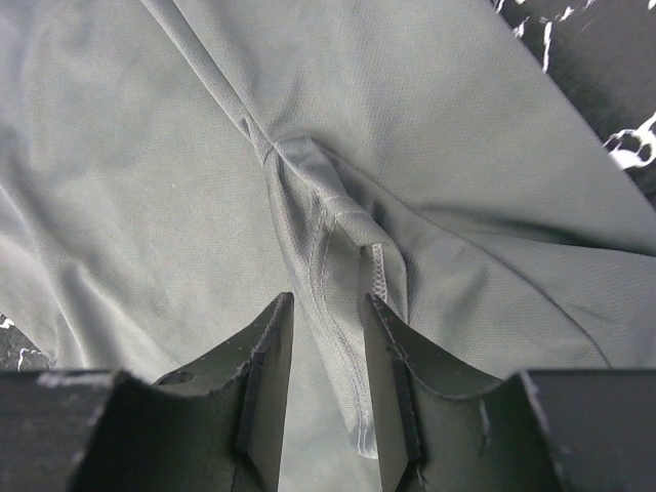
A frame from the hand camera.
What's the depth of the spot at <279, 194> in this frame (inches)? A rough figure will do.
7 in
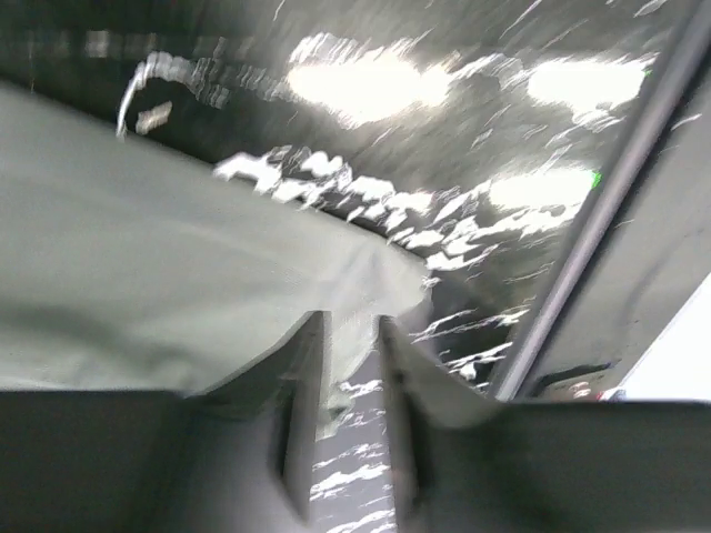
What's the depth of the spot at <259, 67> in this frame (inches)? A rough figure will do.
6 in
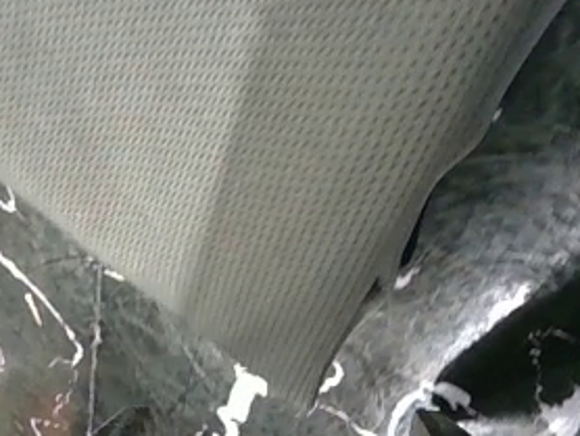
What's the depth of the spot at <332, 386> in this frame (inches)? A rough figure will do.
6 in
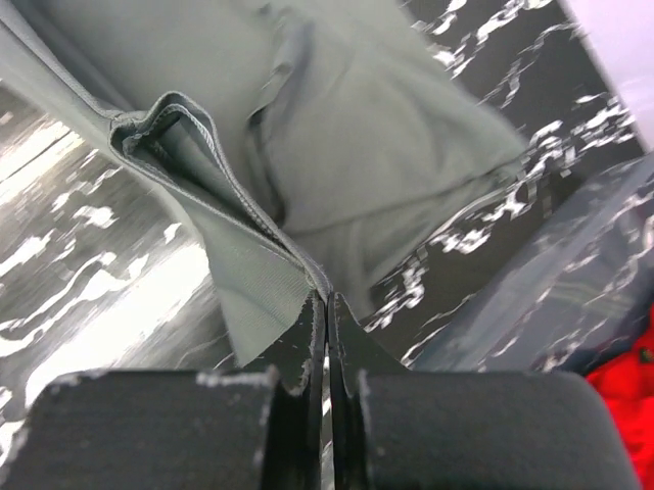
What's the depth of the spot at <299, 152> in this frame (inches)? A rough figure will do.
12 in
